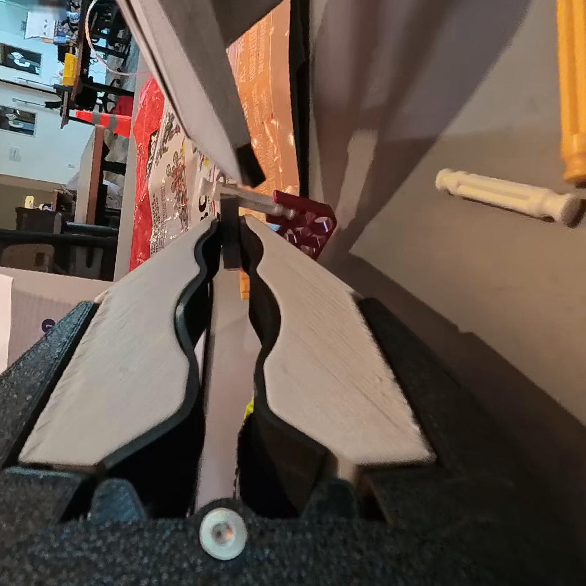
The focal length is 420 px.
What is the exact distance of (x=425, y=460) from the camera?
69 millimetres

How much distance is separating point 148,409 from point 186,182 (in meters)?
0.27

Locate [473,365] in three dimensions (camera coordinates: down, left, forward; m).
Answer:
(0.017, -0.043, 0.114)

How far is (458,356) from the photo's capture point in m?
0.12

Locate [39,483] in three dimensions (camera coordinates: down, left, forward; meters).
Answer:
(0.027, 0.037, 0.058)

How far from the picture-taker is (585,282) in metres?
0.09

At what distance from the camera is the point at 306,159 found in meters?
0.18

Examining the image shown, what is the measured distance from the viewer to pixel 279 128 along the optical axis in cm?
18.2

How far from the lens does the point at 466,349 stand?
11.5 cm

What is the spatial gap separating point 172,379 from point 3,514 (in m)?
0.03

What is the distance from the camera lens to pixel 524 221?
0.10m

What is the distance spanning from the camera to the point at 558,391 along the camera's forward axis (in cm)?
9.8

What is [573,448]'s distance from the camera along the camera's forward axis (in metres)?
0.10

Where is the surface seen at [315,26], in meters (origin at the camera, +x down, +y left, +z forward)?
(-0.118, -0.009, 0.180)
